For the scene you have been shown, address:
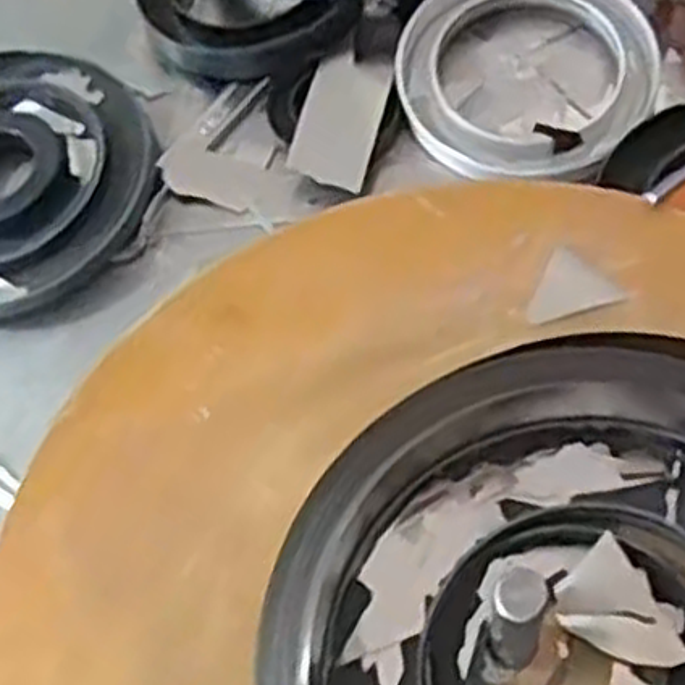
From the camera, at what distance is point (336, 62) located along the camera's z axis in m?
0.584

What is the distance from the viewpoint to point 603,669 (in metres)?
0.398

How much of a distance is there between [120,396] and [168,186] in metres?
0.147

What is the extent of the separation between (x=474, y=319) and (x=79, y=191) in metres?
0.231

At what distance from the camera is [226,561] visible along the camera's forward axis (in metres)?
0.441

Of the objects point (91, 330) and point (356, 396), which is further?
point (91, 330)

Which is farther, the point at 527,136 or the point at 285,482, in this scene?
the point at 527,136

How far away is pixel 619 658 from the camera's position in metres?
0.396

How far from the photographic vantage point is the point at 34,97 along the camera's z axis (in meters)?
0.599

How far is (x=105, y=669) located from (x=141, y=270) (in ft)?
0.706

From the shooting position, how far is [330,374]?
1.551 ft

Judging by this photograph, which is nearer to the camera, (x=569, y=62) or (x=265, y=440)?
(x=265, y=440)

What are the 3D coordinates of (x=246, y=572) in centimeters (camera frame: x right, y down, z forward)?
(-3.8, 9.1, 43.7)

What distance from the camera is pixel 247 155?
0.582 m

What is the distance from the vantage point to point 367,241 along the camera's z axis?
49.2 cm

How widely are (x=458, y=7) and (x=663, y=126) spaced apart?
0.131 m

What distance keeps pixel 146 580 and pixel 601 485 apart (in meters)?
0.182

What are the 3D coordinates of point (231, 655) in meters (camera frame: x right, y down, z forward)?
(-0.042, 0.119, 0.421)

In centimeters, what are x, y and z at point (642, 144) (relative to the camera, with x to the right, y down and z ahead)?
(14.9, -9.8, 54.7)

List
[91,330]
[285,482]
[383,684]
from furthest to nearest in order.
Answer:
[91,330] > [285,482] > [383,684]

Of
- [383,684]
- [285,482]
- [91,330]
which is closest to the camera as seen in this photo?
[383,684]

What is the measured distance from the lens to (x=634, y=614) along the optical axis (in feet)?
1.307

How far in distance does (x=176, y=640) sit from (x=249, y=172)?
253 millimetres
